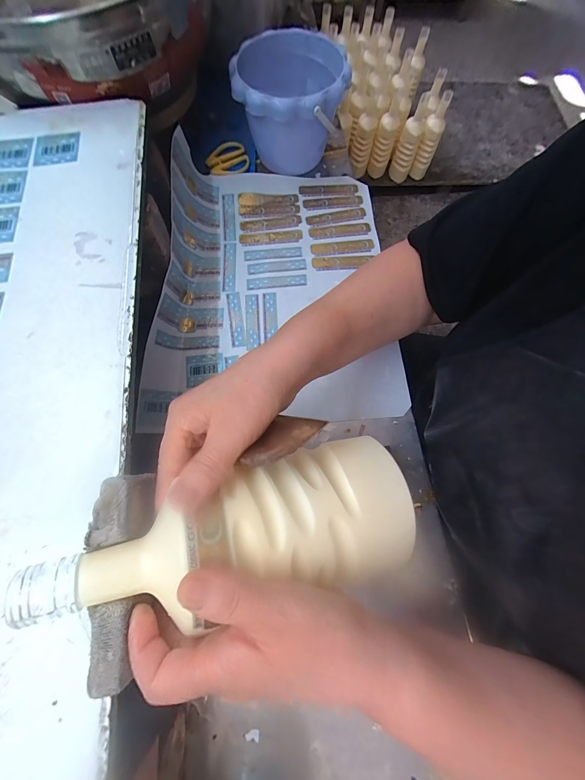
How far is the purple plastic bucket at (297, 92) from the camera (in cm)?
42.9
